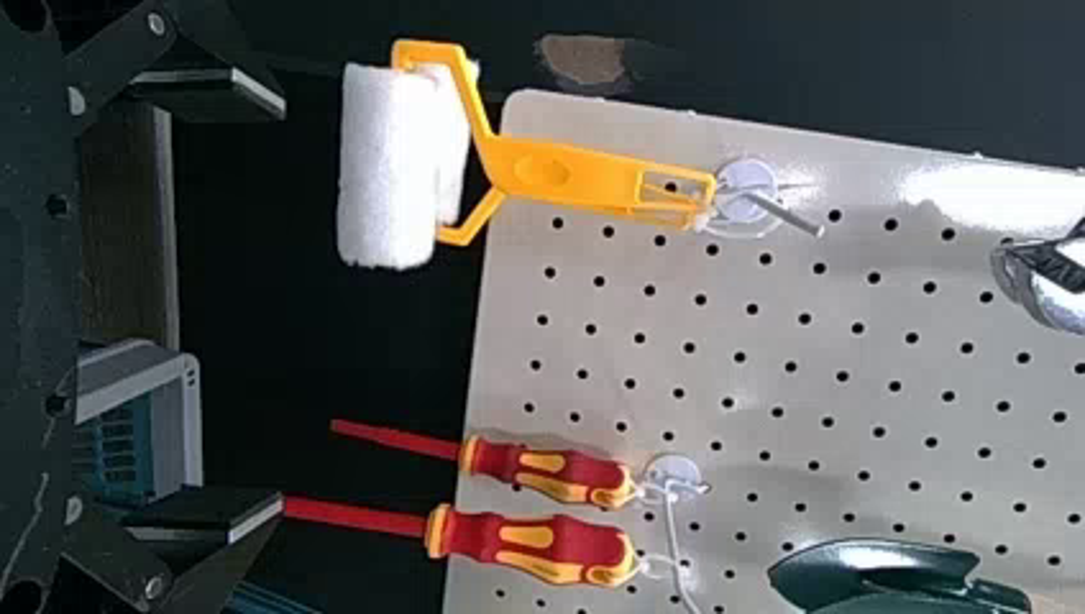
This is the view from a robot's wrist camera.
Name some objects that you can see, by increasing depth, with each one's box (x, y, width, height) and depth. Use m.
red yellow screwdriver: [284, 496, 356, 90]; 0.261 m
white pegboard: [445, 92, 640, 522]; 0.313 m
red yellow screwdriver: [330, 420, 307, 89]; 0.315 m

